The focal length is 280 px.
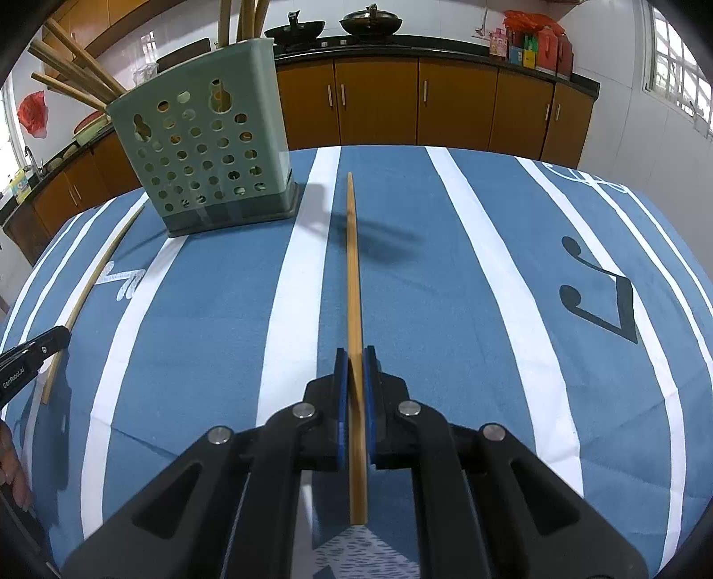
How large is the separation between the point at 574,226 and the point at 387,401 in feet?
0.838

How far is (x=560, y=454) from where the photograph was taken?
3.43 inches

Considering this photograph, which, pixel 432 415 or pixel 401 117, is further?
pixel 401 117

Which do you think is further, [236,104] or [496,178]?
[496,178]

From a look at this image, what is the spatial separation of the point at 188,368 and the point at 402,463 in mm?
126

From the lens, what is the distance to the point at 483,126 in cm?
112.6

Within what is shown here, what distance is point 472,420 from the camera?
0.352 feet

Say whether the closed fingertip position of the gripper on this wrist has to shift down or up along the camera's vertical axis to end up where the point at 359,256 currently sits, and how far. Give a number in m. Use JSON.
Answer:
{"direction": "up", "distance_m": 0.059}

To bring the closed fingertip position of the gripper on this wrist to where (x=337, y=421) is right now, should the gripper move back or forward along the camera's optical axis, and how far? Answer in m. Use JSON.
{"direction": "back", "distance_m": 0.056}

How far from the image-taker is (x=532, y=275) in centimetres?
16.1

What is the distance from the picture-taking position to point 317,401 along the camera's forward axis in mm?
85

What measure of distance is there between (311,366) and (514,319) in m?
0.116

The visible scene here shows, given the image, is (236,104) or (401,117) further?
(401,117)

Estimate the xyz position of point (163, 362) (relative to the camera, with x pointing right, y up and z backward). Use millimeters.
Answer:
(-116, -44, -132)

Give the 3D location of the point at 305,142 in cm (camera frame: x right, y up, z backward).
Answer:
(-24.2, 72.5, -118.9)

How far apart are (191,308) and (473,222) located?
0.711 ft

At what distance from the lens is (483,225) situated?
0.649ft

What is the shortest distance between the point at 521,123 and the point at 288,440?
5.486ft

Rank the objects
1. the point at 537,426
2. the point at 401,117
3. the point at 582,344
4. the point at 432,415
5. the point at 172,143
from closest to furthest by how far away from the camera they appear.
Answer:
the point at 432,415 < the point at 537,426 < the point at 582,344 < the point at 172,143 < the point at 401,117

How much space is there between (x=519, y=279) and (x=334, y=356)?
12.9 centimetres

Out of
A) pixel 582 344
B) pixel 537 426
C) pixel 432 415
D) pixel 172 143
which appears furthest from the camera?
pixel 172 143

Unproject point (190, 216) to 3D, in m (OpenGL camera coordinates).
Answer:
(-0.143, 0.064, -0.200)

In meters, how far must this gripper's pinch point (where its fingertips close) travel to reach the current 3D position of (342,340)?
0.017

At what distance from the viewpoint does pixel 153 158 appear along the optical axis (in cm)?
15.1

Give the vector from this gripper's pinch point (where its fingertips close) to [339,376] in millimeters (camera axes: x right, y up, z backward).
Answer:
(-7, 5, 32)

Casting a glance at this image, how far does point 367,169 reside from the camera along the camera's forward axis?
0.856 ft

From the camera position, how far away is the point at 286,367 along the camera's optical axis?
0.429 feet
